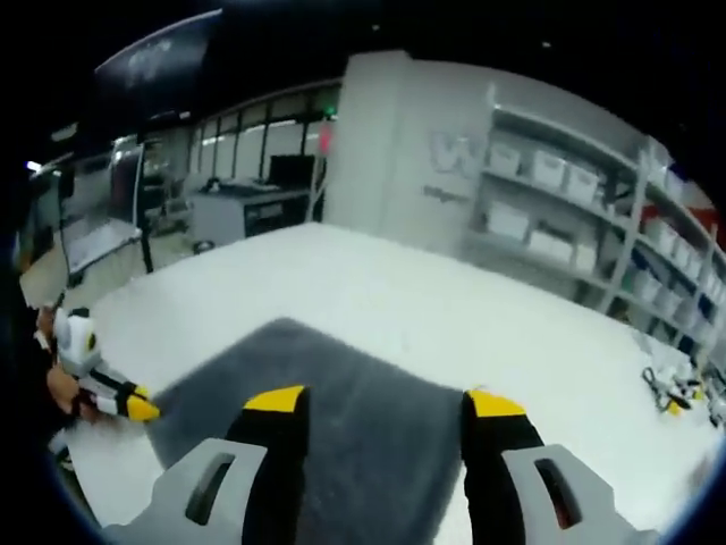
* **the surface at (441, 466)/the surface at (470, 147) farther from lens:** surface at (470, 147)
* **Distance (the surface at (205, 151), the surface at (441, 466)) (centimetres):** 637
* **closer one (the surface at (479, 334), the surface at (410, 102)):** surface at (479, 334)
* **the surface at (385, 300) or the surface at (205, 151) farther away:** surface at (205, 151)
